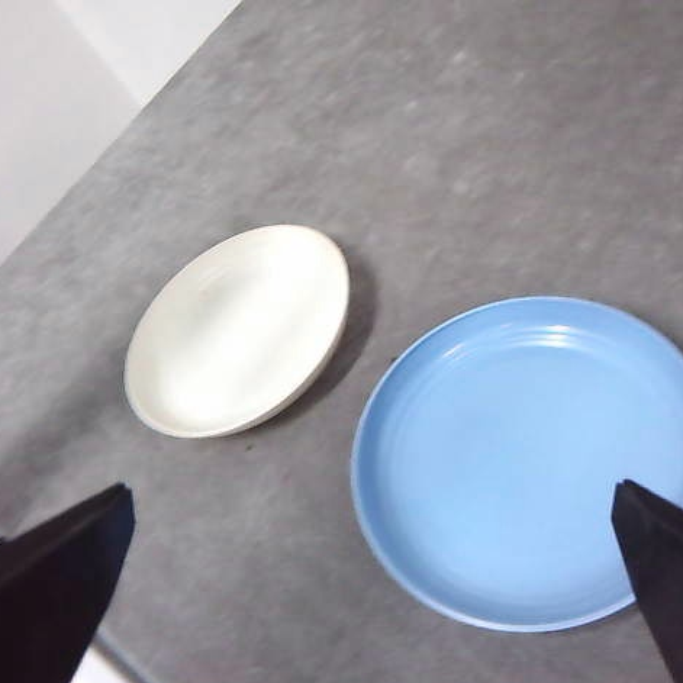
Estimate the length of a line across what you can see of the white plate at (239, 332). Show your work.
Physical size ≈ 19.7 cm
Edge pixels: (140, 418), (337, 249)
Size in pixels = sqrt((337 - 140)^2 + (418 - 249)^2) = 260 px
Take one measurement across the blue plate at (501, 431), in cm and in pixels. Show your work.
Physical size ≈ 19.7 cm
Edge pixels: (413, 595), (649, 328)
Size in pixels = sqrt((649 - 413)^2 + (595 - 328)^2) = 356 px
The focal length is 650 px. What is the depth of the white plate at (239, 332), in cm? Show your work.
Distance from the camera = focal length * physical size / size in pixels = 650 * 19.7 / 260 = 49.2 cm
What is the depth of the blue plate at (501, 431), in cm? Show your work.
Distance from the camera = focal length * physical size / size in pixels = 650 * 19.7 / 356 = 36.0 cm
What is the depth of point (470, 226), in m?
0.505
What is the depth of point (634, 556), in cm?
11.3
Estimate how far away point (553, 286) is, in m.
0.444
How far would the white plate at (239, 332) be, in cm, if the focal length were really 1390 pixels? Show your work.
Distance from the camera = focal length * physical size / size in pixels = 1390 * 19.7 / 260 = 105.3 cm
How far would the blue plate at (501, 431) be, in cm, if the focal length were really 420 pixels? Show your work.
Distance from the camera = focal length * physical size / size in pixels = 420 * 19.7 / 356 = 23.2 cm
